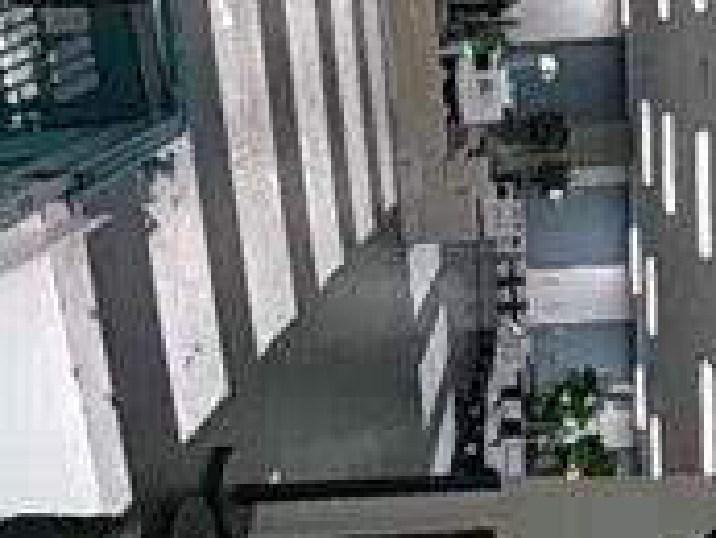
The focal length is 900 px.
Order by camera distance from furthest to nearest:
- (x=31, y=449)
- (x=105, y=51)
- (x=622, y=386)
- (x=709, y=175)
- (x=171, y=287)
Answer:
(x=622, y=386)
(x=709, y=175)
(x=171, y=287)
(x=31, y=449)
(x=105, y=51)

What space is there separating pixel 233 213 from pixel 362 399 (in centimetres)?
209.2

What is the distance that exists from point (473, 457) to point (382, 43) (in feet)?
15.475

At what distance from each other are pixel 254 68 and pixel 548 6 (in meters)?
8.799

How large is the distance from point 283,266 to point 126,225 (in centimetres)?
135.1

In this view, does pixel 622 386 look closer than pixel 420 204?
No

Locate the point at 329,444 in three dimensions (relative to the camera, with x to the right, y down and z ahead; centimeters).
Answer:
(-11.9, 83.6, 433.2)

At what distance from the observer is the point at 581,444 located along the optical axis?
414.66 inches

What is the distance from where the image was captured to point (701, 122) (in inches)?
322.11

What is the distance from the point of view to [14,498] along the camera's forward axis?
58.8 centimetres

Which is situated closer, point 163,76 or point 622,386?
point 163,76

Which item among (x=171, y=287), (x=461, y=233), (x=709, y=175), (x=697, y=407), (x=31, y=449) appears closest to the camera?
(x=31, y=449)

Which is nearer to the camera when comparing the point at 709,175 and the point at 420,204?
the point at 420,204

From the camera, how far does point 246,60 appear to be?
3.458 meters

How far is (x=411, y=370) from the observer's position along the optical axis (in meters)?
6.842

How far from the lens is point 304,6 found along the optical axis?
14.130 ft

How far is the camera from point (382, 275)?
5.890 m

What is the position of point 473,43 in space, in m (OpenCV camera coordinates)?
(1.204, -2.303, 9.058)

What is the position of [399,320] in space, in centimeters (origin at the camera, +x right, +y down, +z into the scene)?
(31.7, 36.5, 638.9)

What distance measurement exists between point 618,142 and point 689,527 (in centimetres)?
939.5

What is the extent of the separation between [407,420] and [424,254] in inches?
67.59

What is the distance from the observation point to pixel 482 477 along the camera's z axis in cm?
286.7

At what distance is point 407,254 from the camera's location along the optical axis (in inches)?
274.06
